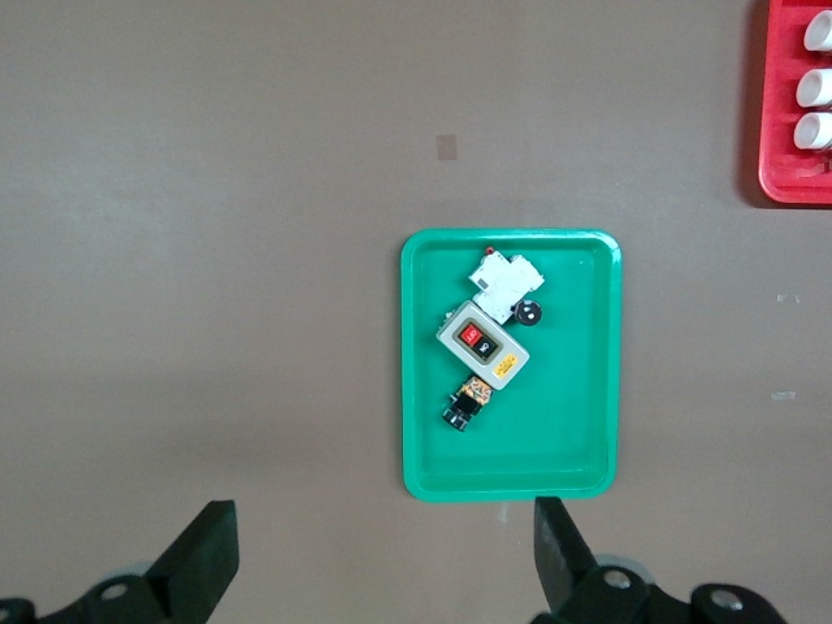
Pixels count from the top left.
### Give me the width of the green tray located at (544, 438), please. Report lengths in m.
about 0.261 metres

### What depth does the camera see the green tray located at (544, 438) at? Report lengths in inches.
about 25.0 inches

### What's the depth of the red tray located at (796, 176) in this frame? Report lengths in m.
about 0.620 metres

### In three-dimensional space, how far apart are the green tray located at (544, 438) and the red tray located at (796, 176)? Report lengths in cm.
about 45.2 centimetres

